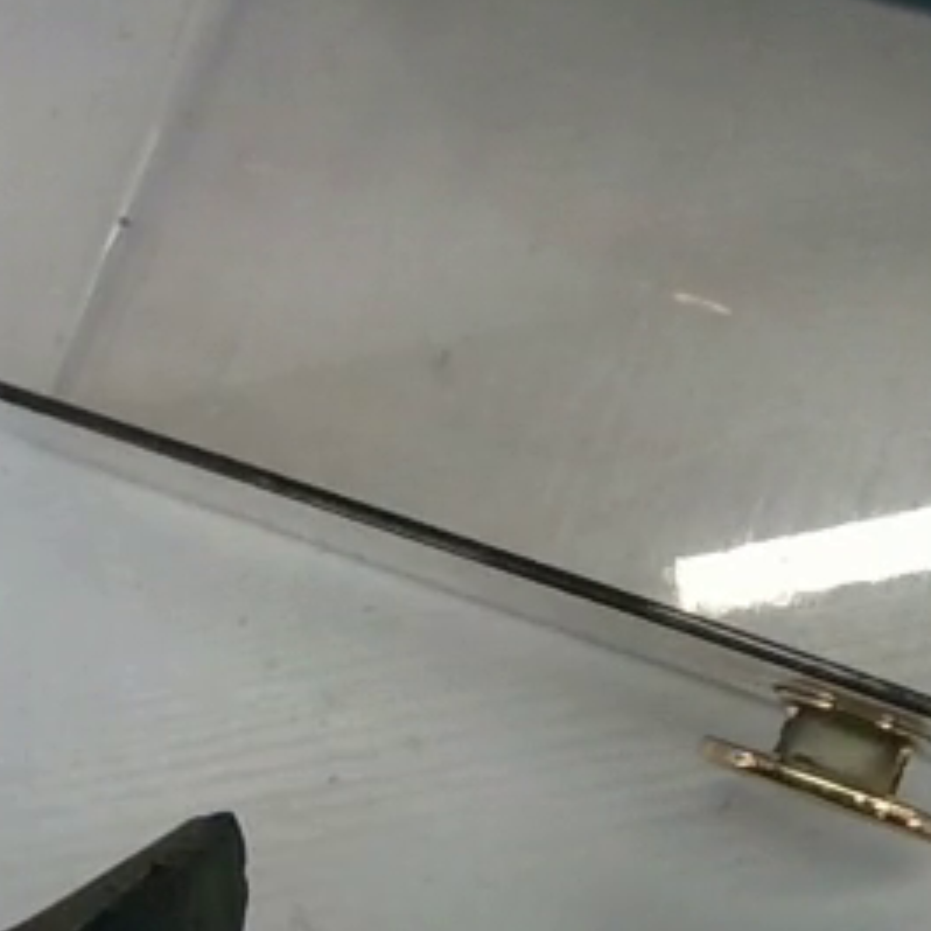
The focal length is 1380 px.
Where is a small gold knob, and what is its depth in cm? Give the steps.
Position in the image: (845, 750)
Edges: (824, 799), (860, 701)
Size in the image = sqrt((860 - 824)**2 + (799 - 701)**2) = 104 px
Actual size ~ 1.5 cm
Depth = focal length * actual size / size in the image = 1380 * 1.5 / 104 = 19.9 cm
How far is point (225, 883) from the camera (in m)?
0.145
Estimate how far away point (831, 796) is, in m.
0.198
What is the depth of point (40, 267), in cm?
26.7
